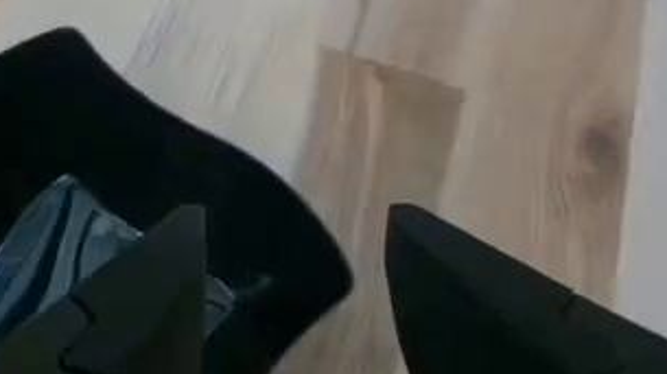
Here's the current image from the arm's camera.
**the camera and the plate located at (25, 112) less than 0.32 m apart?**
Yes

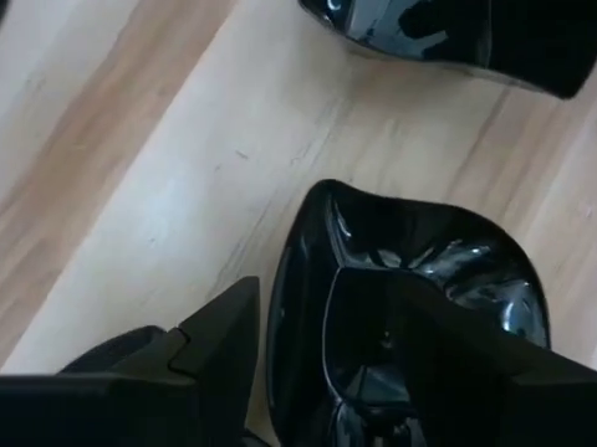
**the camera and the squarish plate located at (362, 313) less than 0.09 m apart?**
No

